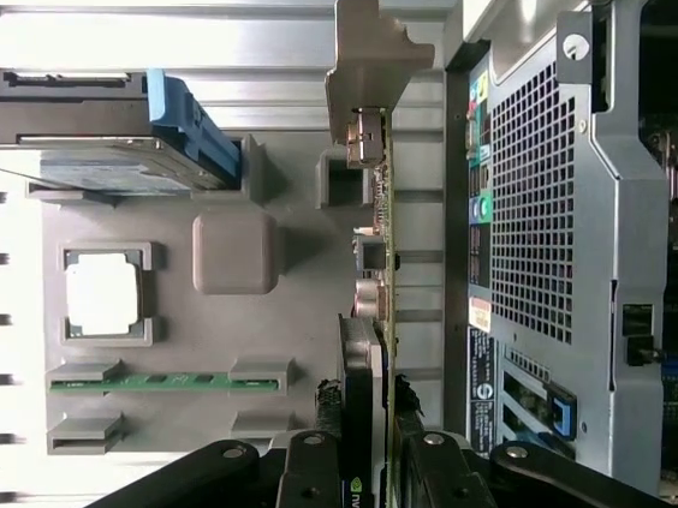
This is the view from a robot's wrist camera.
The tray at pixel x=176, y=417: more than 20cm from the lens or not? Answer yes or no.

yes

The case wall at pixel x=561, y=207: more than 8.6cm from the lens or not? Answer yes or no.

yes

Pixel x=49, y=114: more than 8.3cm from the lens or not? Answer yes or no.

yes

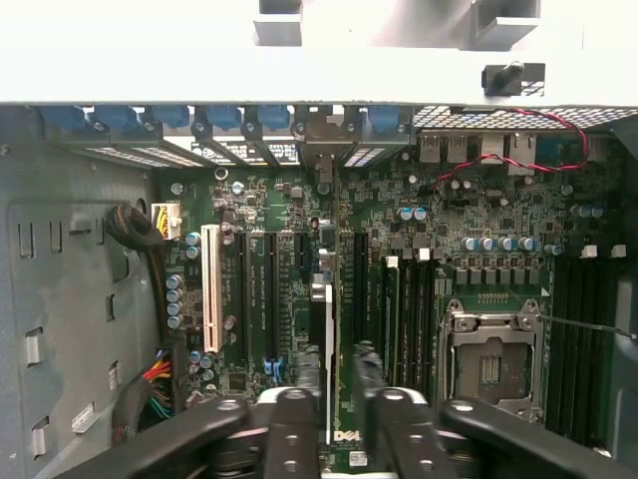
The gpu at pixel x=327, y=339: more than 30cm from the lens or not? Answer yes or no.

no

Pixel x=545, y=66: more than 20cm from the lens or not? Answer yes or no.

no

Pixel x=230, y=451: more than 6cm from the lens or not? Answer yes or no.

yes

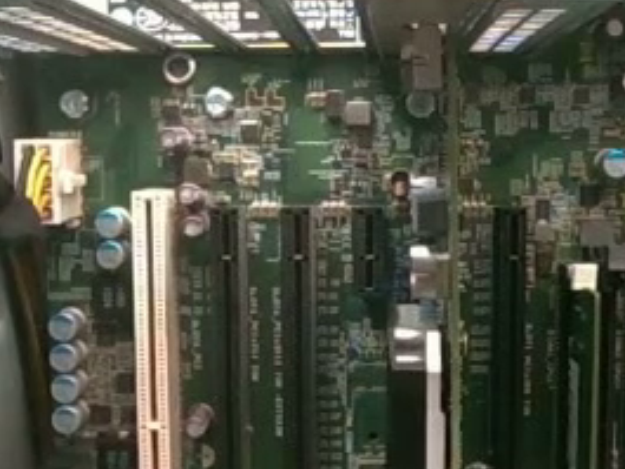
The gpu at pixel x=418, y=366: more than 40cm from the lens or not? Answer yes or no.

no

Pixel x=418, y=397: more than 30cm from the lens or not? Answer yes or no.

no

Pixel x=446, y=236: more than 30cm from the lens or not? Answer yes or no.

no

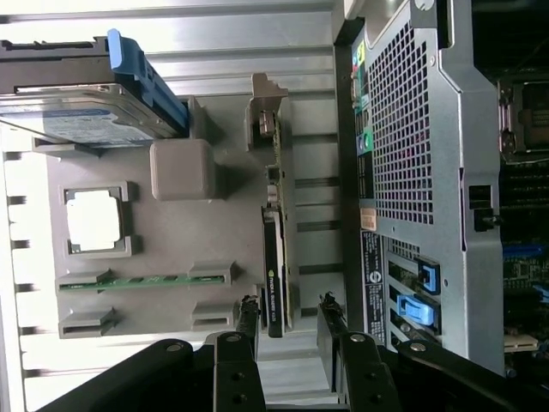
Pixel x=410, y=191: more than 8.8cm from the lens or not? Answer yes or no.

yes

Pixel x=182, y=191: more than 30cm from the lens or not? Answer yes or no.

no

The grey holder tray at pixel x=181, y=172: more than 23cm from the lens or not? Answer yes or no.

no

